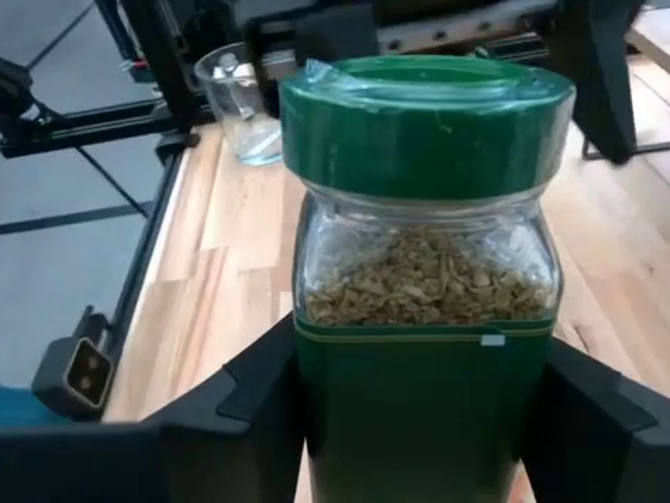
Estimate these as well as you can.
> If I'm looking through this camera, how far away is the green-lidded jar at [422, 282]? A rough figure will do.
It's 0.07 m away.
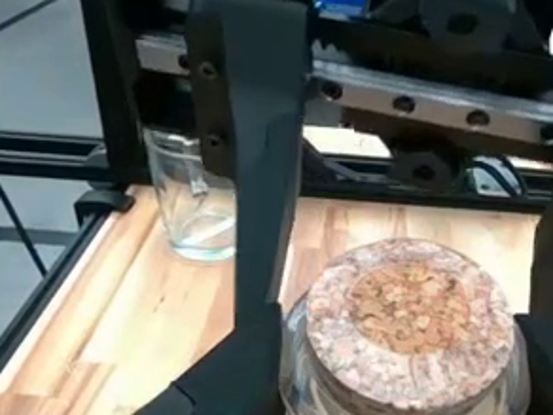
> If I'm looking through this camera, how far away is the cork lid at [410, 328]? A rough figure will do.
It's 0.08 m away.
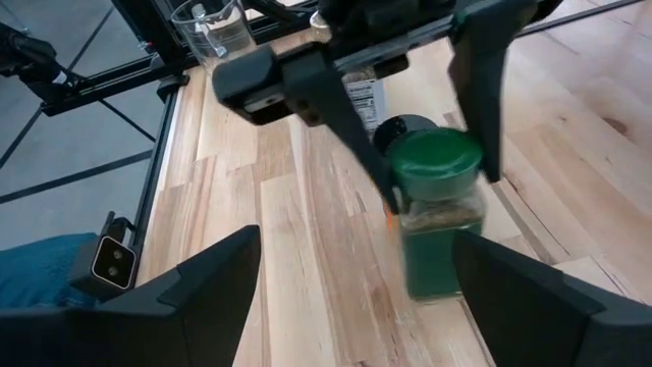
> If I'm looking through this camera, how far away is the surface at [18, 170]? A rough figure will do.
It's 2.13 m away.
